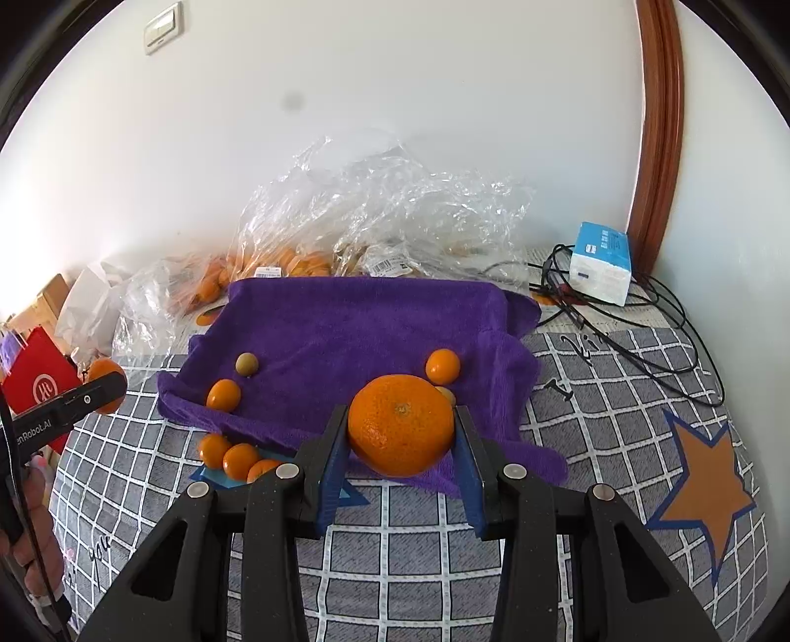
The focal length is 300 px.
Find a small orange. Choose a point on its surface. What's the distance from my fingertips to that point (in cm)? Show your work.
Where the fingertips would meet: at (403, 419), depth ≈ 12.9 cm
Small orange: at (443, 369), depth ≈ 26.2 cm
Forward = object depth − fingertip depth = 26.2 − 12.9 = 13.3 cm
Right of the fingertips ≈ 3.6 cm
Down from the fingertips ≈ -0.8 cm
Total distance = √(forward² + right² + down²) = √(13.3² + 3.6² + (-0.8)²) = 13.8 cm
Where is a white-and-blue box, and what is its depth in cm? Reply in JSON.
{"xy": [602, 257], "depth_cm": 32.3}
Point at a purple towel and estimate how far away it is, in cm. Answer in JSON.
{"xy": [322, 337], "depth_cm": 33.3}
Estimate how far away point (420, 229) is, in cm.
39.2
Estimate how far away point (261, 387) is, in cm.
28.9
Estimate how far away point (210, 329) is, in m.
0.316
